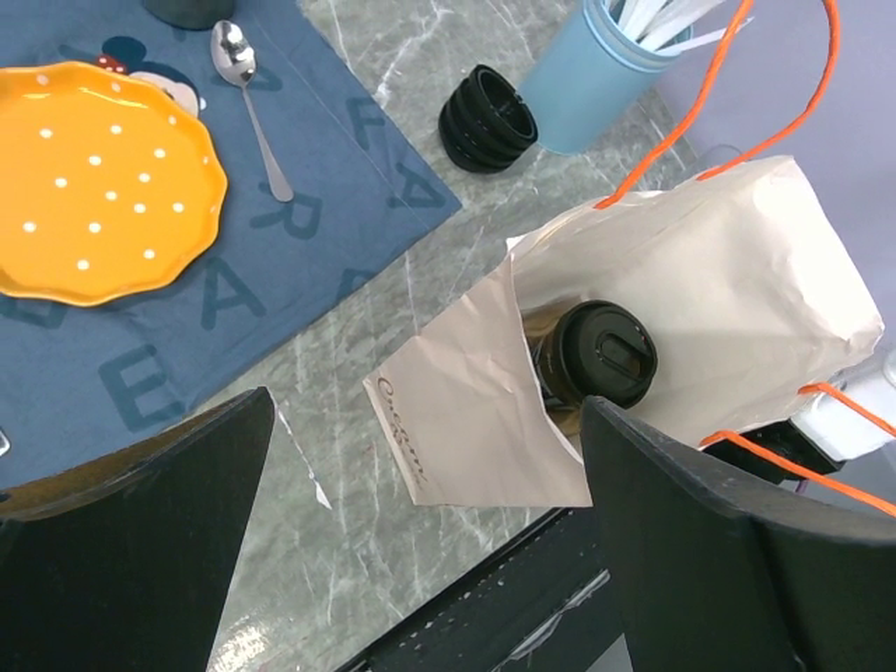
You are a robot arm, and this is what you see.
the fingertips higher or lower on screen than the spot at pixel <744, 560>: higher
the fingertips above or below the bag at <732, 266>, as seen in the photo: below
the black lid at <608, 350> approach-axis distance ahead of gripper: 0.179m
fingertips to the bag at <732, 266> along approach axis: 0.191m
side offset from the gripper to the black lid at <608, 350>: right by 0.127m
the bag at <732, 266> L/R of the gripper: right
